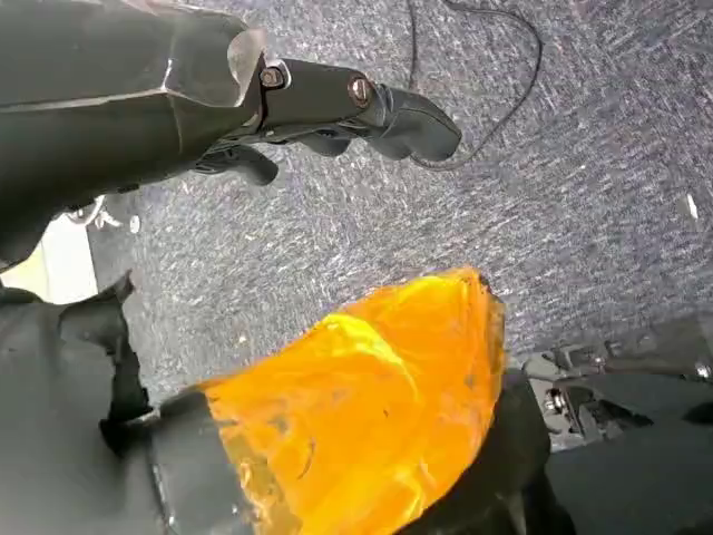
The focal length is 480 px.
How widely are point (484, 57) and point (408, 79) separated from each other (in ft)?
0.366

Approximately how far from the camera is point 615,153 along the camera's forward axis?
0.534 meters

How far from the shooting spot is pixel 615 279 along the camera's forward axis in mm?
533

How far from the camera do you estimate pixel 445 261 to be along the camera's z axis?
658 mm

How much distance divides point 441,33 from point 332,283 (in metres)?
0.398

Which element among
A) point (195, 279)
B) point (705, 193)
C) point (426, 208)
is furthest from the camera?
point (195, 279)

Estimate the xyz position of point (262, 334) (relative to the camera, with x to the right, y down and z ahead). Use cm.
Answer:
(-17.4, 12.4, 87.3)

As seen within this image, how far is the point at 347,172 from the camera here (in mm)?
759

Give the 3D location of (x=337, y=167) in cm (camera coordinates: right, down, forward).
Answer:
(-3.3, -16.1, 77.1)

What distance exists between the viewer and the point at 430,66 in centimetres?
66.9

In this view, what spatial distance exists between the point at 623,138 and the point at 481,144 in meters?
0.162

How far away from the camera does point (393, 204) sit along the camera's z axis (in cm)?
70.8

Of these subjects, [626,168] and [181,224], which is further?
[181,224]

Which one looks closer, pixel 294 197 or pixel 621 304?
pixel 621 304

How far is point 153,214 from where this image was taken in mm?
1084

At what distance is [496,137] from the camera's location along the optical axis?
61.5 centimetres

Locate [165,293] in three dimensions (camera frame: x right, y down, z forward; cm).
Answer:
(-43.2, 5.9, 105.9)

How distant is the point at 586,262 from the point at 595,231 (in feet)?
0.119

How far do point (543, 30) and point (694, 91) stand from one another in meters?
0.183

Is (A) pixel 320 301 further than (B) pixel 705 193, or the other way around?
(A) pixel 320 301

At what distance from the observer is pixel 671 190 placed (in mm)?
502

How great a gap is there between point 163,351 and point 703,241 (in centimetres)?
99.9

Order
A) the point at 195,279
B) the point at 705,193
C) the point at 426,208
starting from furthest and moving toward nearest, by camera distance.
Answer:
the point at 195,279 → the point at 426,208 → the point at 705,193
